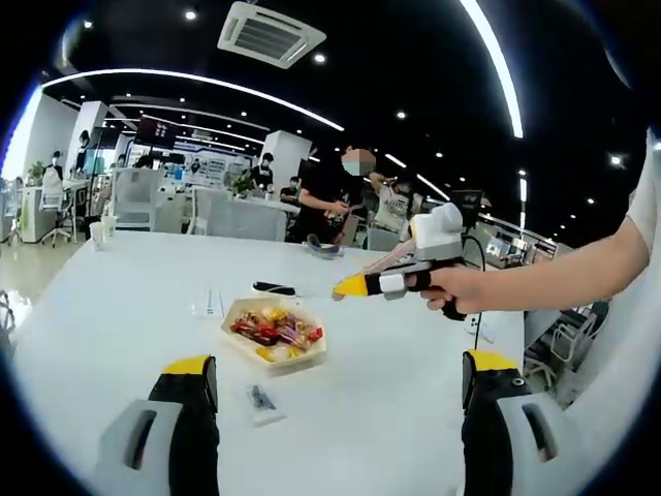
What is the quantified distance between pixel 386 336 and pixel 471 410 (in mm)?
496

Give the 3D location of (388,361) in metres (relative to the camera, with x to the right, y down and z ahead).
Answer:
(0.114, 0.228, 0.422)

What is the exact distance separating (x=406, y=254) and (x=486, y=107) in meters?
3.403

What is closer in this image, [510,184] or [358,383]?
[358,383]

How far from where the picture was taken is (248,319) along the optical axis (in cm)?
40.7

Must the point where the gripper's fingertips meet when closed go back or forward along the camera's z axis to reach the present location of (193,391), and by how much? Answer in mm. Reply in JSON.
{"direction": "back", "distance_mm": 61}

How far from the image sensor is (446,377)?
15.28 inches

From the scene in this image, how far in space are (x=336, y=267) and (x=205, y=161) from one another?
615.7 centimetres

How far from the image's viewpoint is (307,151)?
17.459ft

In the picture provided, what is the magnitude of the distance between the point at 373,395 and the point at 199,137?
703.2cm

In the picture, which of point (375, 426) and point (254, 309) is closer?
point (375, 426)

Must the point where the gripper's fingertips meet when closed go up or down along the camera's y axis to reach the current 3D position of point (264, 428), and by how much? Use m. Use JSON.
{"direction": "down", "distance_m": 0.175}

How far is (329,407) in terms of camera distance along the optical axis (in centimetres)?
27.4

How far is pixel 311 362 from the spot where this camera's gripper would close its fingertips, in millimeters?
288

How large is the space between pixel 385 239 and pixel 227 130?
591.7cm

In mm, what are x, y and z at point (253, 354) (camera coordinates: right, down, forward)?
(-131, 159, 305)

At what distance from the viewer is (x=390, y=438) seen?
22.8cm

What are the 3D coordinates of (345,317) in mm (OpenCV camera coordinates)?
(26, 168, 566)

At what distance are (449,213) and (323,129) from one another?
226.77 inches

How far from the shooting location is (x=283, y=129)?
4.919m

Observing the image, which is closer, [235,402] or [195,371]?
[195,371]

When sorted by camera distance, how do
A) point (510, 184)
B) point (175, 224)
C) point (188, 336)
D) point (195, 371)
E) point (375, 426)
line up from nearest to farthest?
point (195, 371) → point (375, 426) → point (188, 336) → point (175, 224) → point (510, 184)

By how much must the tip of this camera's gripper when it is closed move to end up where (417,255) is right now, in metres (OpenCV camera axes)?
(0.116, -0.049, 0.163)

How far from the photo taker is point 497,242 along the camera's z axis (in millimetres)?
4877

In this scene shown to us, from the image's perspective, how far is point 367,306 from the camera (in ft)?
2.203

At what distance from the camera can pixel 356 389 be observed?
12.85 inches

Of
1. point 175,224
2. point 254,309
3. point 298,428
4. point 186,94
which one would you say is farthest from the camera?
point 186,94
